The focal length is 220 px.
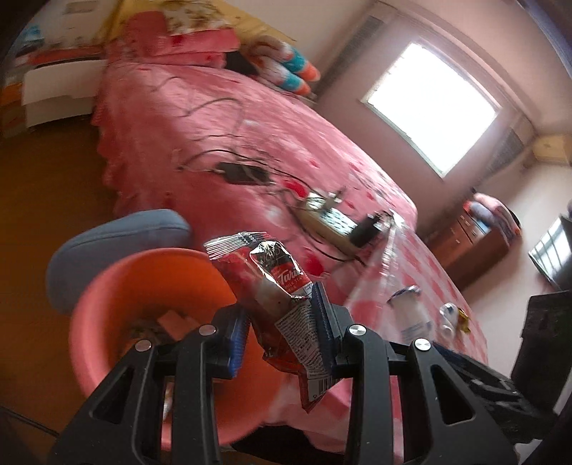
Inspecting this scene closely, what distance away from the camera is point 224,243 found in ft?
0.334

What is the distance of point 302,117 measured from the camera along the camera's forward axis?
3.989 ft

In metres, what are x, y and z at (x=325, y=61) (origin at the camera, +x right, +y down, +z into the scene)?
(0.570, -2.297, 2.220)

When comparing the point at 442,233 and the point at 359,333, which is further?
the point at 442,233

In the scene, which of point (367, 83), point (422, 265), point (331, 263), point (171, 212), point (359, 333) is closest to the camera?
point (359, 333)

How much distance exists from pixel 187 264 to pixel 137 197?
348 mm

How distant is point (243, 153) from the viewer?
0.519 metres

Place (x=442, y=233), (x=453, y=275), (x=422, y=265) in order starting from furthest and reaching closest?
(x=442, y=233), (x=453, y=275), (x=422, y=265)

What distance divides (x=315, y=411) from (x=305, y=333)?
10.6 cm

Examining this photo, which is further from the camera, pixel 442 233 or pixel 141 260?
pixel 442 233

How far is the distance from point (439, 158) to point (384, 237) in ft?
8.314

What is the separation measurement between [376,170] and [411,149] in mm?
1290

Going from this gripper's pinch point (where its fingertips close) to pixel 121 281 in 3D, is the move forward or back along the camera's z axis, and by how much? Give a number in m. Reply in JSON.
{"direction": "forward", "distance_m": 0.041}

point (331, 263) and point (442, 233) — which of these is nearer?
point (331, 263)

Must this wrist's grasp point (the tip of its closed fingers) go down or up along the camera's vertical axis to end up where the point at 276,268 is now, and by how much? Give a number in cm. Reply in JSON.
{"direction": "up", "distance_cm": 1.9}

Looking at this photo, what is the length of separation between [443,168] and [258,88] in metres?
2.289

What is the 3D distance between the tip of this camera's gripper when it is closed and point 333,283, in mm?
247

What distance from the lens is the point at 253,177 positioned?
1.537 feet

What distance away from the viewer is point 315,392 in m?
0.075

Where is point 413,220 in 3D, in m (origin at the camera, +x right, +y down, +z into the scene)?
(0.768, -0.078, 1.122)

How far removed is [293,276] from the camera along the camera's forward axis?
0.102 metres

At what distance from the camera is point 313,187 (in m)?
0.612

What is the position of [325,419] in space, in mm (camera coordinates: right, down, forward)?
(34, 147, 125)

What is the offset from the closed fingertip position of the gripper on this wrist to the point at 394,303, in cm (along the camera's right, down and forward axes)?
(7.7, 1.3, 0.1)

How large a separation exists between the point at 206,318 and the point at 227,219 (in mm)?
168

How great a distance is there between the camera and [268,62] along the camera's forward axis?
1.399 m

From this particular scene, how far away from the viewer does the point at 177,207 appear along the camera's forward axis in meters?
0.372
